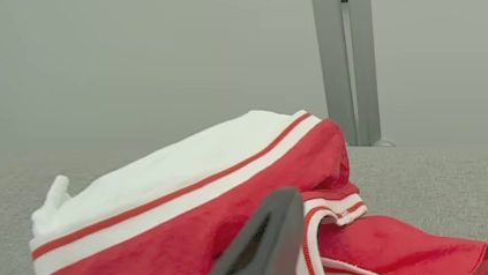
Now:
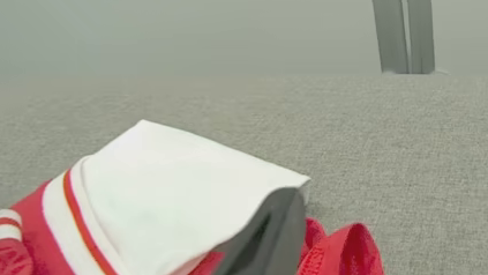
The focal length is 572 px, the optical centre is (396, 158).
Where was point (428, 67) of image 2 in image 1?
[373, 140]
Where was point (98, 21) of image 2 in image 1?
[60, 92]
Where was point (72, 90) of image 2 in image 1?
[40, 162]
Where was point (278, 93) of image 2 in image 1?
hidden
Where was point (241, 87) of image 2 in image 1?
hidden
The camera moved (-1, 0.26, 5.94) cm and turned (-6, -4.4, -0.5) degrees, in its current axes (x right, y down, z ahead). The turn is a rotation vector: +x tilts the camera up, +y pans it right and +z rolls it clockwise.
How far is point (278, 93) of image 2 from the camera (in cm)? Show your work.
In image 1: hidden, so can't triangulate
Depth ≈ 44.4 cm
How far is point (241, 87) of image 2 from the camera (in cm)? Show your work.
In image 1: hidden, so can't triangulate
Depth ≈ 46.6 cm
